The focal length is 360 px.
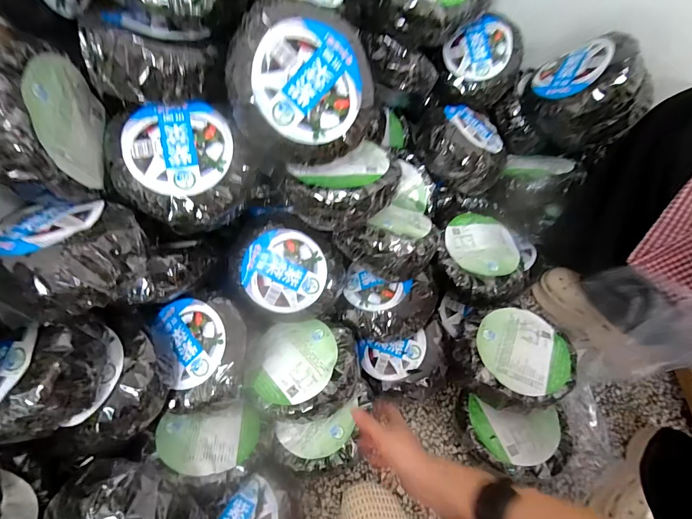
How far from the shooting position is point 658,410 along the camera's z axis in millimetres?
736

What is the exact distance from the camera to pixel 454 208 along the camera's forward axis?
0.799 metres

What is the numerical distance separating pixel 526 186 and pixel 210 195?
1.952ft

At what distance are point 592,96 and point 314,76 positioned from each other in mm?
531

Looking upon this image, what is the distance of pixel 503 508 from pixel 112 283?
47.3 centimetres

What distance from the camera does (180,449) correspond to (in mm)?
531

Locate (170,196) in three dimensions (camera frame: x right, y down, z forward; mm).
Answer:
(-224, -80, 465)

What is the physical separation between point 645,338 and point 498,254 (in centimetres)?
28.2

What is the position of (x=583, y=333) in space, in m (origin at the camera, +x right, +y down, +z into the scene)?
(0.508, 0.158, 0.777)

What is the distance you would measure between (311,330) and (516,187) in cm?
49.9

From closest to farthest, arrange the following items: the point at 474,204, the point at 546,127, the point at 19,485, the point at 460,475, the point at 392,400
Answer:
the point at 460,475 < the point at 19,485 < the point at 392,400 < the point at 546,127 < the point at 474,204

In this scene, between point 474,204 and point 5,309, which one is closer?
point 5,309

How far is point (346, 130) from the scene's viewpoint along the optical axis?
1.506 feet

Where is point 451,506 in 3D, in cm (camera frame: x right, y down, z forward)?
(10.6, 24.7, 36.4)

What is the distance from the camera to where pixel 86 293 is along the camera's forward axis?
0.411 m

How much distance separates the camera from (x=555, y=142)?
781 mm

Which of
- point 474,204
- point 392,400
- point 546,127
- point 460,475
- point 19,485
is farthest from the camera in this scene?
point 474,204

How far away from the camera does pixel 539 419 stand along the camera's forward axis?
634mm

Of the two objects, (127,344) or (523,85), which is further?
(523,85)

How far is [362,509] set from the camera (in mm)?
621

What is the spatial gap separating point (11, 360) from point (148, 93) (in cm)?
35.5

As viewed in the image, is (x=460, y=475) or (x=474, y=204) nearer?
(x=460, y=475)

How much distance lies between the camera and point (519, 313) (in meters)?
0.666
